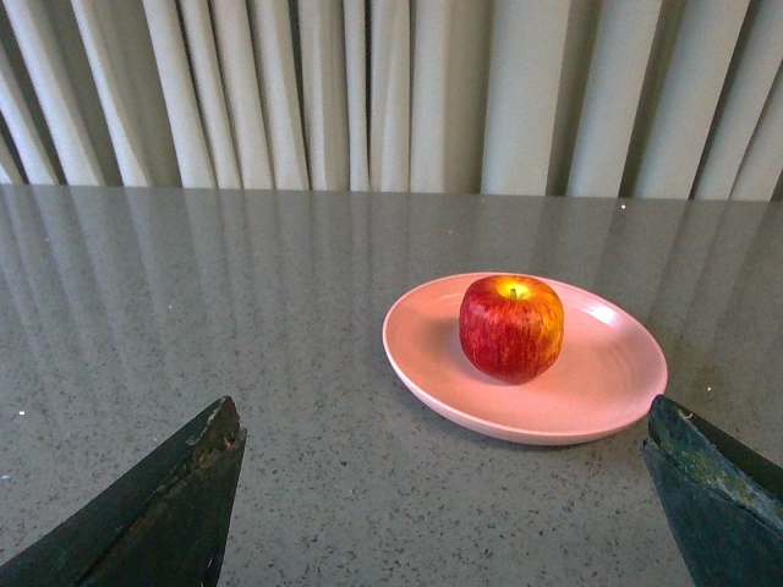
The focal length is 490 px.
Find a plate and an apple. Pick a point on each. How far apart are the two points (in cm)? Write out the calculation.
Plate: pixel (600, 388), depth: about 33.4 cm
Apple: pixel (512, 317), depth: about 30.2 cm
Difference across the image: about 8.5 cm
Depth difference = 33.4 - 30.2 = 3.2 cm
Total distance = sqrt(difference across the image^2 + depth difference^2) = sqrt(8.5^2 + 3.2^2) = 9.1 cm
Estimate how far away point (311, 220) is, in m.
0.624
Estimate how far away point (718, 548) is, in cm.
7.9
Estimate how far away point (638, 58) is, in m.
0.624
